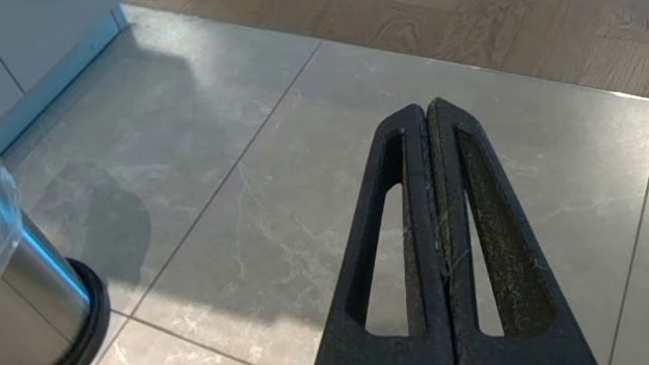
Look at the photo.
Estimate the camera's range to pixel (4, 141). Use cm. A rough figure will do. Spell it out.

one hundred sixteen centimetres

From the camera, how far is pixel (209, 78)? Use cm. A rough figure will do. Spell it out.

one hundred twenty-two centimetres

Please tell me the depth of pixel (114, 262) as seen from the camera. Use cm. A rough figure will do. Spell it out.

one hundred centimetres

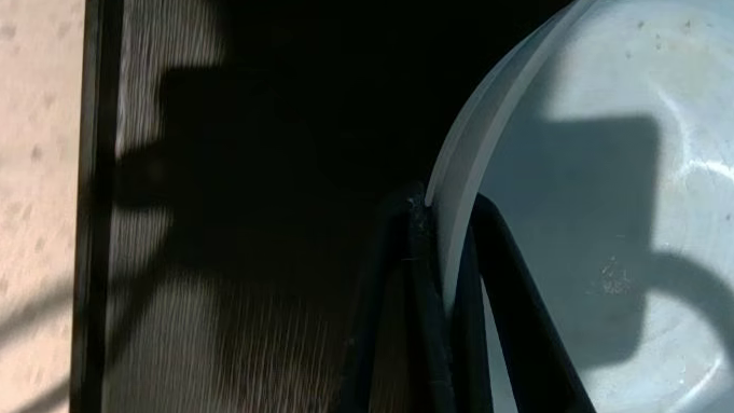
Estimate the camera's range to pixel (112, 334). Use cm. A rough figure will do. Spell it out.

twenty centimetres

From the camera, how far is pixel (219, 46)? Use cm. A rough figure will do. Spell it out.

nineteen centimetres

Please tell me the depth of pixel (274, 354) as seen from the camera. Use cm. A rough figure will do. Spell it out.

twenty-one centimetres

